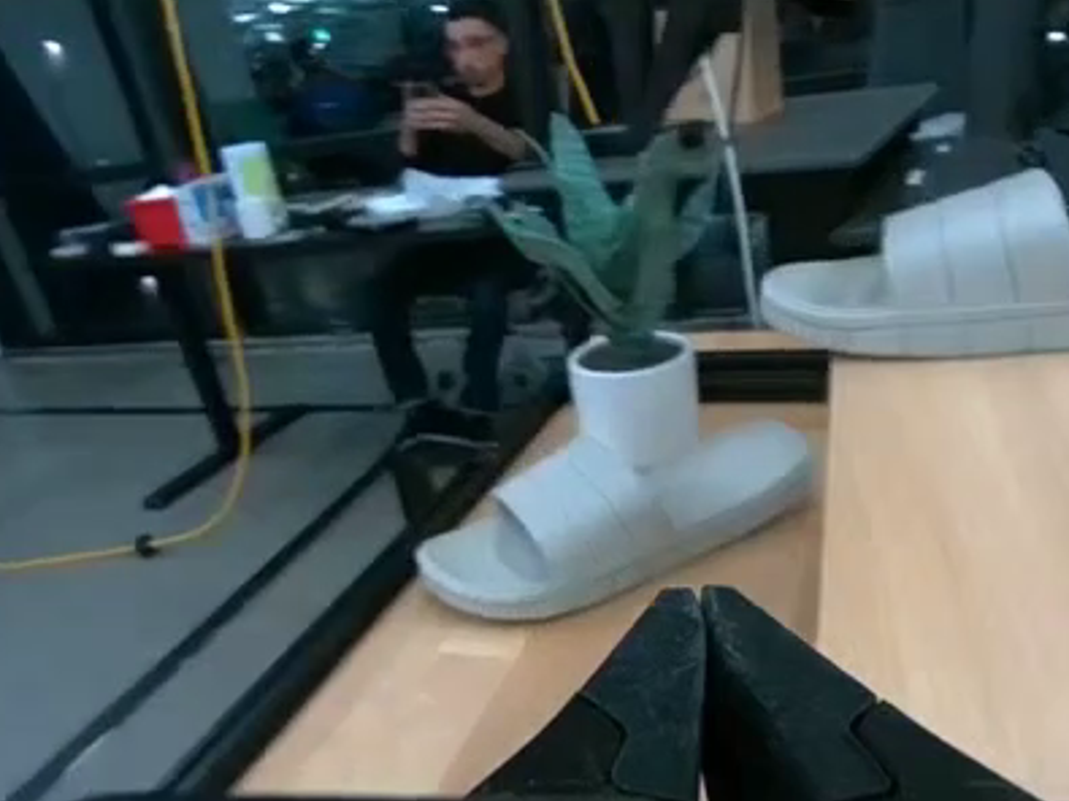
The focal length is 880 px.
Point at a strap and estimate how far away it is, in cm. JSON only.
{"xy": [591, 518], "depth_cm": 50.4}
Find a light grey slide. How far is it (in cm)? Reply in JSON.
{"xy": [986, 280], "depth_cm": 37.1}
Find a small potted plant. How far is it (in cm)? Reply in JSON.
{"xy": [621, 244], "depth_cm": 59.7}
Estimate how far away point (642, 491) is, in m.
0.52
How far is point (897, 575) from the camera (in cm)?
25.0
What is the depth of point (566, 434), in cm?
72.6
